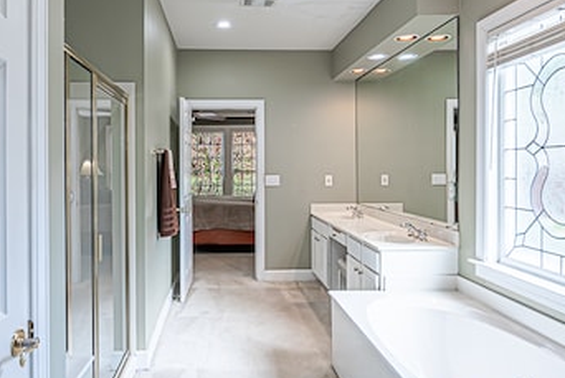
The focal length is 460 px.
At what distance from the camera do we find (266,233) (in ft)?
17.7

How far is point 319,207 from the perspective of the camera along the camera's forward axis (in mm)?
5493

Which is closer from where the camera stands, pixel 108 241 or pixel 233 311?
pixel 108 241

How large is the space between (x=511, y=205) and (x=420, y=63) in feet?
5.23

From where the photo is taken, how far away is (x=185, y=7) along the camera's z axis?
148 inches

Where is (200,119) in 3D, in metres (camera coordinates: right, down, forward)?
(-1.61, -1.34, 8.63)

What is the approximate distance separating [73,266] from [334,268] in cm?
316

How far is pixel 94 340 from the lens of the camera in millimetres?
2209

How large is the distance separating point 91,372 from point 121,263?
35.7 inches

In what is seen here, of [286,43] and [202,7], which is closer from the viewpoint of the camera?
[202,7]

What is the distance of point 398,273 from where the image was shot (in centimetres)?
325

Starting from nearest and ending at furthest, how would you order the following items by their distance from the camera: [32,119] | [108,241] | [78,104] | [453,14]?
1. [32,119]
2. [78,104]
3. [108,241]
4. [453,14]

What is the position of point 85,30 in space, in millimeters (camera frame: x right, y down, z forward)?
(-1303, -1042, 2825)

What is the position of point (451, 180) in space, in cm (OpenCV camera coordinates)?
(115, -7, 339)

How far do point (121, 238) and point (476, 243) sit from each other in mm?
2223

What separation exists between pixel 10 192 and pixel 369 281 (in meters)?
2.88

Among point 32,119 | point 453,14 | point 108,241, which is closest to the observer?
point 32,119

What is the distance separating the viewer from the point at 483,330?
105 inches

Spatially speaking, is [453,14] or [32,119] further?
[453,14]

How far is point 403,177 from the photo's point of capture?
14.1 feet

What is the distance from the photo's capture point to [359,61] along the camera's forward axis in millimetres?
4523

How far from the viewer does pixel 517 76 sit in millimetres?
2753

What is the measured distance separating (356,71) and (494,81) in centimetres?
221
